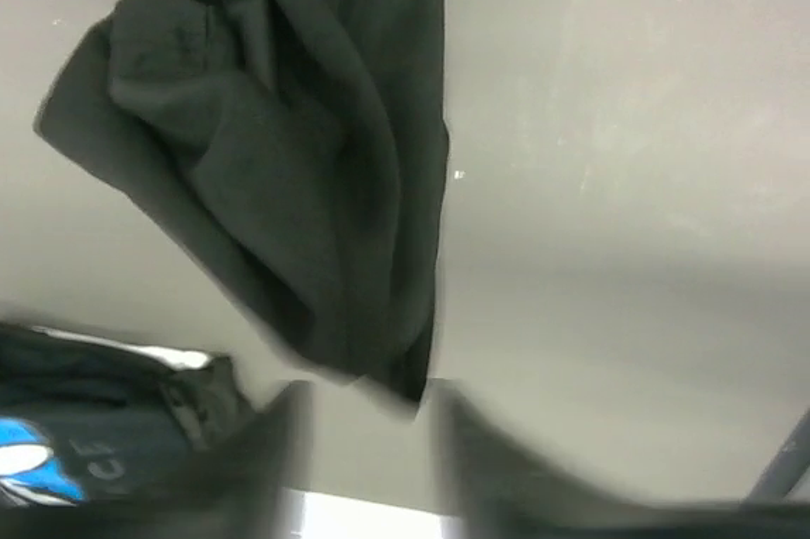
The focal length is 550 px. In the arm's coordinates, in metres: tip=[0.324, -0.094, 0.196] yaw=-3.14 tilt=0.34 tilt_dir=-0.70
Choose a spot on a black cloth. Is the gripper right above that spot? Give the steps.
Black cloth: at (266, 117)
Going straight down, the gripper lands at: (461, 156)
Error right in the image ≈ -0.056 m
Error up in the image ≈ 0.049 m
Image right, in the arm's axes = (cos(yaw), sin(yaw)) = (cos(-3.14), sin(-3.14)) = (-1.000, -0.002)
Image up, in the arm's axes = (-sin(yaw), cos(yaw)) = (0.002, -1.000)
Move = error right × image right + error up × image up = -0.056 × (-1.000, -0.002) + 0.049 × (0.002, -1.000) = (0.056, -0.049) m
Target = tip + move = (0.324, -0.094) + (0.056, -0.049) = (0.380, -0.143) m
Length of the move = √(0.056² + (-0.049)²) = 0.074 m
Lined up (within 0.02 m)? 0.074 ≥ 0.02, so no
